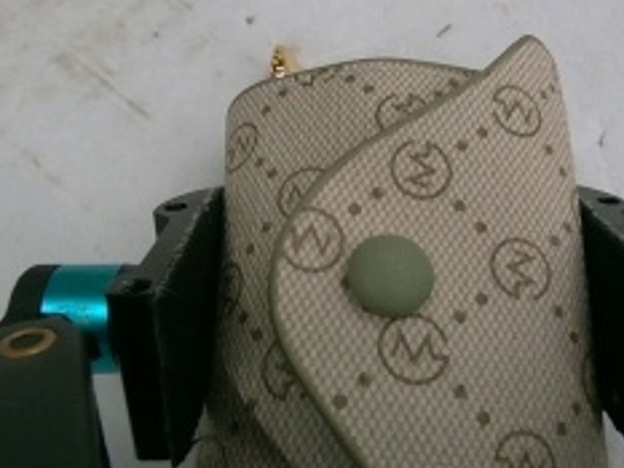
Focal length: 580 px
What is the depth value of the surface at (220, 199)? about 9.5 centimeters
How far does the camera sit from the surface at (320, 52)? about 13.1 centimeters
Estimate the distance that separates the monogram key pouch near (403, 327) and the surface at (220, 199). about 4.0 centimeters
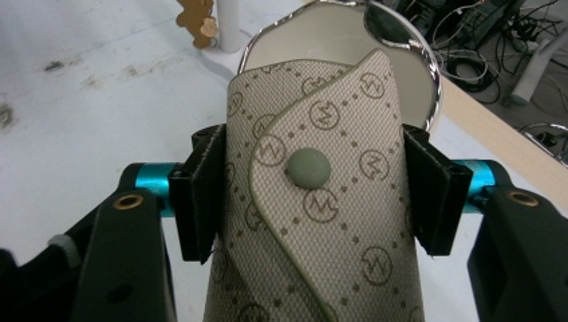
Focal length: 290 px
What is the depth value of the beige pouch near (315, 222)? about 7.4 centimeters
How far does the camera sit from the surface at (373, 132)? about 8.5 centimeters
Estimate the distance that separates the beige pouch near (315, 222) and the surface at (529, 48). about 182.3 centimeters
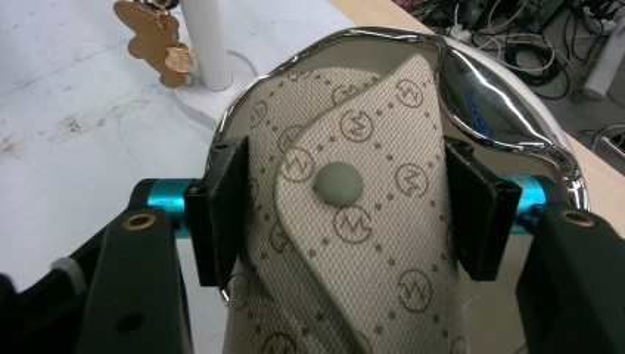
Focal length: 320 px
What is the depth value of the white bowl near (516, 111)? about 9.3 centimeters
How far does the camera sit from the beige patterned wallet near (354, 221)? about 7.6 centimeters
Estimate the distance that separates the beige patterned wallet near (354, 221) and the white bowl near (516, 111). about 6.0 centimeters
